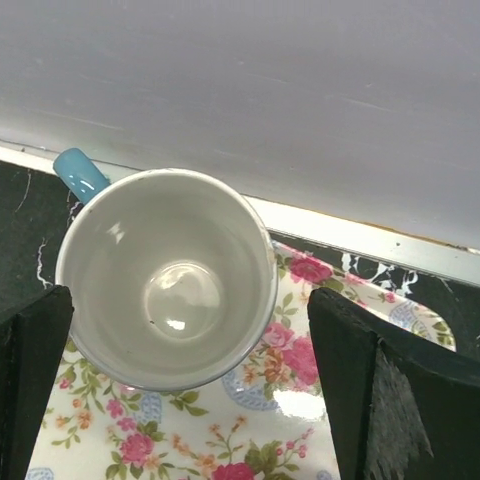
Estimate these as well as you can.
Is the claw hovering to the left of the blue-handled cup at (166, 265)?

No

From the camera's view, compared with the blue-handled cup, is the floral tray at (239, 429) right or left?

right

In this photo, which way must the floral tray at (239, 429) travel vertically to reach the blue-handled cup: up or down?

up

